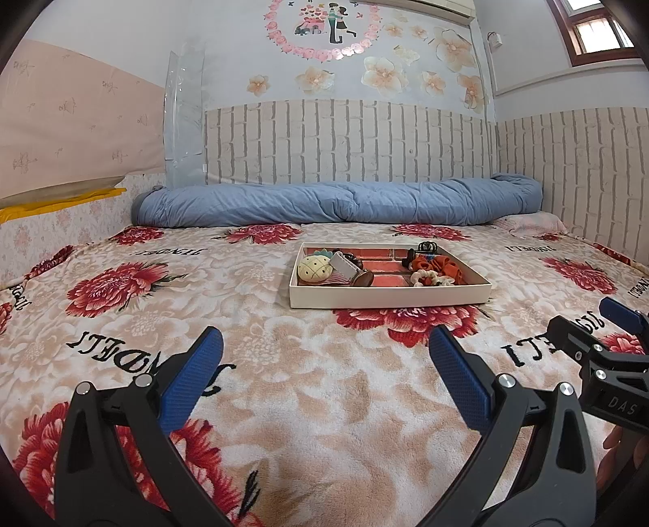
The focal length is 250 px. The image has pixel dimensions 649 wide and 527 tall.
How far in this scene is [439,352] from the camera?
94mm

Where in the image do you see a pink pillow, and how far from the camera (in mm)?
(535, 224), 821 mm

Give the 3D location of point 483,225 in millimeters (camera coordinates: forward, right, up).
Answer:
(980, 732, 150)

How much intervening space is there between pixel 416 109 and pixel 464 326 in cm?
136.7

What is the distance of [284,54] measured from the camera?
108.3 centimetres

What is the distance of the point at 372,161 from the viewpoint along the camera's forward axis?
1309 mm

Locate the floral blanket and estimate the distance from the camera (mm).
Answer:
(284, 405), 193 mm

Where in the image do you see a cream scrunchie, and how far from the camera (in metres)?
(426, 279), 0.406 metres

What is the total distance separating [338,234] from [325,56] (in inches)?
44.19

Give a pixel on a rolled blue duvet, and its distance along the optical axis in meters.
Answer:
(337, 204), 0.946 meters

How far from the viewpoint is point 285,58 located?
109.3cm

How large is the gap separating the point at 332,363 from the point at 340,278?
195 millimetres

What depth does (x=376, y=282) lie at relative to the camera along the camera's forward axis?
0.44 m

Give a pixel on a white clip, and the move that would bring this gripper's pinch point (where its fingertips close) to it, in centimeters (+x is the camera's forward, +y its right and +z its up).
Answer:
[342, 266], offset (25.9, 2.9, 2.3)

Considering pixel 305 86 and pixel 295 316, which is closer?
pixel 295 316

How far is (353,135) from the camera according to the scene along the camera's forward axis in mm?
1260

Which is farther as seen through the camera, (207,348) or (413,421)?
(413,421)

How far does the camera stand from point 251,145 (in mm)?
1258

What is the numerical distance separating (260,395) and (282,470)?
83 mm

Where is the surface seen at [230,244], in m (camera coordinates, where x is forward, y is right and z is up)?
(0.687, -0.269, 0.040)

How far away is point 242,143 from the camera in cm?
125.1

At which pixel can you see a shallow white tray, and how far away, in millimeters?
[389, 297], 351 millimeters
